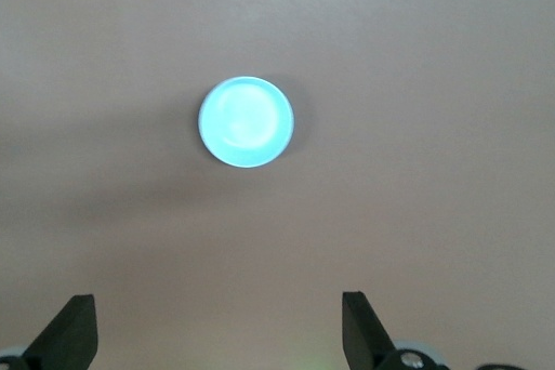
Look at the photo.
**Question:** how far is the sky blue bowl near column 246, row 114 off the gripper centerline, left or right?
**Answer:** 1.3 centimeters to the right

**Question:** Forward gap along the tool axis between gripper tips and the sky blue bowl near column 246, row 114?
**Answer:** approx. 41.9 centimeters

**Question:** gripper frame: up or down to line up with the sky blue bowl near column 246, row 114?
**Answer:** up

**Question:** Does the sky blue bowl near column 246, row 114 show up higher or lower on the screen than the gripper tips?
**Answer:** higher

